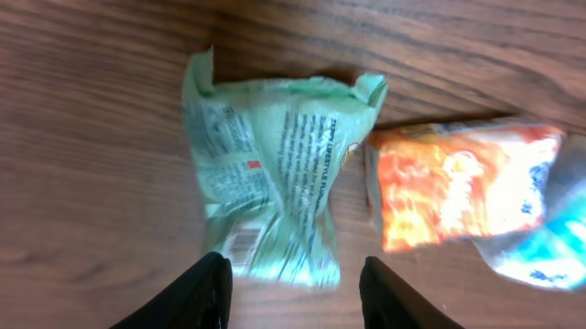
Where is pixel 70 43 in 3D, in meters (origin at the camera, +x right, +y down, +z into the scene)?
(-0.092, -0.050, 0.121)

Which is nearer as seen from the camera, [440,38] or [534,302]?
[440,38]

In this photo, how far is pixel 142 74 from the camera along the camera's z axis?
127 millimetres

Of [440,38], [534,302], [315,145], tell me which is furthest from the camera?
[534,302]

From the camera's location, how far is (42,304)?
0.20m

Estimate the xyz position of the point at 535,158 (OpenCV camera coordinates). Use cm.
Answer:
(10.2, -0.3, 12.4)

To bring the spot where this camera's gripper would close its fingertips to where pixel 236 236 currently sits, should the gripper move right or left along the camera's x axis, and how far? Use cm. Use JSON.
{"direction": "left", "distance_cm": 2.8}

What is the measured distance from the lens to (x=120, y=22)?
0.12 metres

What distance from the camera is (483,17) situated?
119mm

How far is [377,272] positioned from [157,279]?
16.0 cm

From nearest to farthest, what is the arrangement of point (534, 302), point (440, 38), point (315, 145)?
point (315, 145), point (440, 38), point (534, 302)

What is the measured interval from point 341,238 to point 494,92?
10.7 cm

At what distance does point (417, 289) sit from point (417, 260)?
1.09 inches

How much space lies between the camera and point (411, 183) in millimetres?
126

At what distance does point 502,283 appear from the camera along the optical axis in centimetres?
19.6

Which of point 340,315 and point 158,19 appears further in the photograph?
point 340,315

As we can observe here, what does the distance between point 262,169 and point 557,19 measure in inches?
5.27

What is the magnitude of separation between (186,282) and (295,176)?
5.0 centimetres

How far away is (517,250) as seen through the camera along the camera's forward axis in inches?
5.95

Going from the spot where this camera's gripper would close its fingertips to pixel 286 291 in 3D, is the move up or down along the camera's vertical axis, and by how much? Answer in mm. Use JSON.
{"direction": "down", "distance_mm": 50}

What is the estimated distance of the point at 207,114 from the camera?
104 mm

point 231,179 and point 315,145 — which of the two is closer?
point 315,145

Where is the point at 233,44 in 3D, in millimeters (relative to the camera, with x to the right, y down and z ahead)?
(-25, -50, 122)

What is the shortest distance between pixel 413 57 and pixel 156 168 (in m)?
0.13

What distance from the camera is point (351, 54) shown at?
4.90 inches

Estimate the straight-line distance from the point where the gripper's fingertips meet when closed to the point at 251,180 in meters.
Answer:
0.04

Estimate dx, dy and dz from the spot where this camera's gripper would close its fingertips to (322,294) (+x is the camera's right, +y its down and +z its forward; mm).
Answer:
(20, 53, 103)
